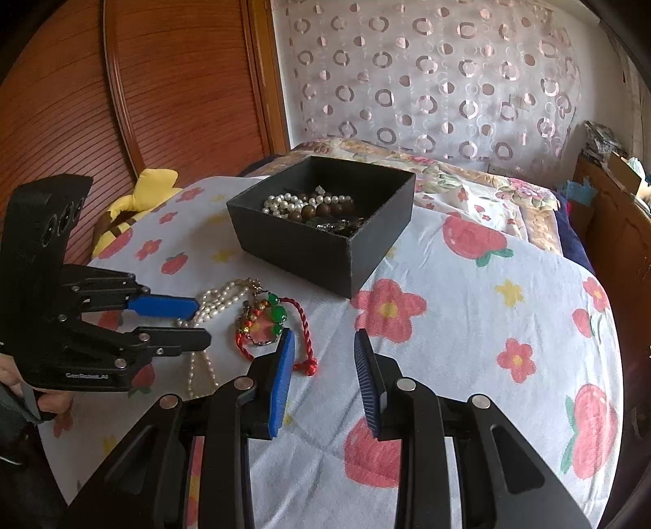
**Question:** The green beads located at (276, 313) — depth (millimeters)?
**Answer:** 182 millimetres

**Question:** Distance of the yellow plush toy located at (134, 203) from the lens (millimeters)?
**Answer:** 539 millimetres

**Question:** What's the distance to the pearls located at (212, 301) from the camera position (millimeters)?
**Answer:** 198 millimetres

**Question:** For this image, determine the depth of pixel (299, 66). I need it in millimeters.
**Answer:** 1565 millimetres

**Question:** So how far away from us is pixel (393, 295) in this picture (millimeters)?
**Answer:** 188 millimetres

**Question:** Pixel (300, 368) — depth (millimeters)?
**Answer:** 152 millimetres

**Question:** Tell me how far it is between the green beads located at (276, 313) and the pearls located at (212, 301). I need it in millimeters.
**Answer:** 63 millimetres

